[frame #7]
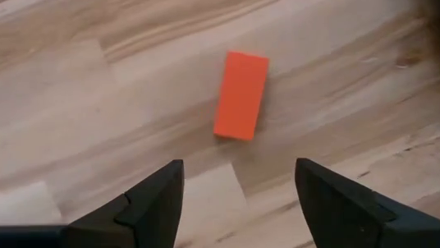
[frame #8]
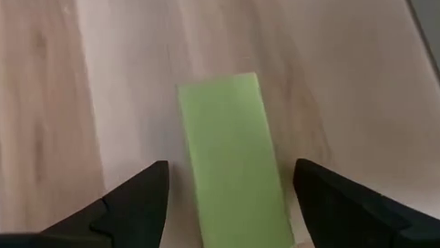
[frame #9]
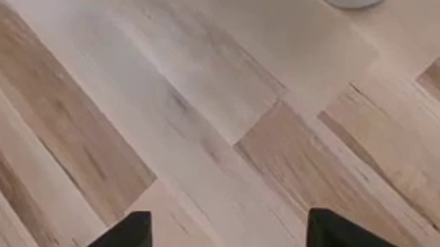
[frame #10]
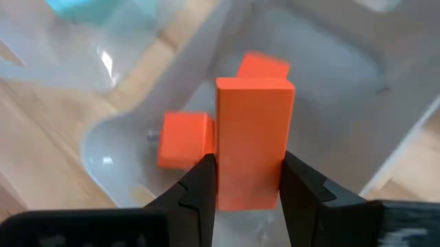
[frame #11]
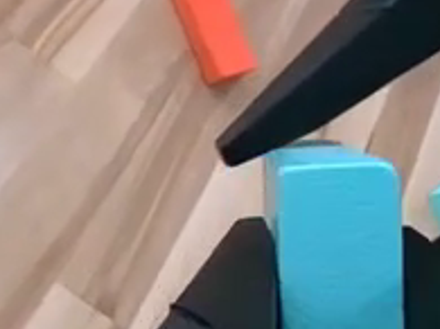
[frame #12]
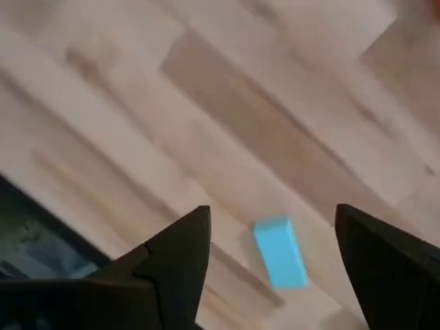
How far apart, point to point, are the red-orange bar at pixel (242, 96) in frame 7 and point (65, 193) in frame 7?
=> 17 cm.
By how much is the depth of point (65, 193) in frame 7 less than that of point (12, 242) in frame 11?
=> 12 cm.
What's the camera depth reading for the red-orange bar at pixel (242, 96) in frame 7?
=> 19 cm.
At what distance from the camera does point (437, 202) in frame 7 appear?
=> 22 cm.
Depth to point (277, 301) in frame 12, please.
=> 28 cm.
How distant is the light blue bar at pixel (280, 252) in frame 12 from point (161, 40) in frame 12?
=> 19 cm.
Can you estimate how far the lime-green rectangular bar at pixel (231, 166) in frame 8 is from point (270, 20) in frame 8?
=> 7 cm.
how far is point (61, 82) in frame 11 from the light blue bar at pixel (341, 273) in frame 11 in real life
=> 30 cm.
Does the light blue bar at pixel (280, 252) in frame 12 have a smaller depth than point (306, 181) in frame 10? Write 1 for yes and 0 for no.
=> 0
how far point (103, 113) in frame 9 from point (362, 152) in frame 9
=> 16 cm.
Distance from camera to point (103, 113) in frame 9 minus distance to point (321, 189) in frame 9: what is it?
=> 5 cm.
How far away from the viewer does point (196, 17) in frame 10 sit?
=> 23 cm.
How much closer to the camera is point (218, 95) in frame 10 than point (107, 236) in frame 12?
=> 22 cm.
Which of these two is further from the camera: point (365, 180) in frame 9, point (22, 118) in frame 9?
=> Point (22, 118) in frame 9.
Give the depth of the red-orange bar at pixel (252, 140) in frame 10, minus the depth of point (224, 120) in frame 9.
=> -22 cm.
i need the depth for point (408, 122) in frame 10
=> 17 cm.
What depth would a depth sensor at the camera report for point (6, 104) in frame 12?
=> 27 cm.
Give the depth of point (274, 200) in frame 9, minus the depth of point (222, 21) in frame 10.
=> 8 cm.
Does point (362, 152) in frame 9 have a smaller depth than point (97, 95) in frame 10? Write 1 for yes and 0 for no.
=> 0
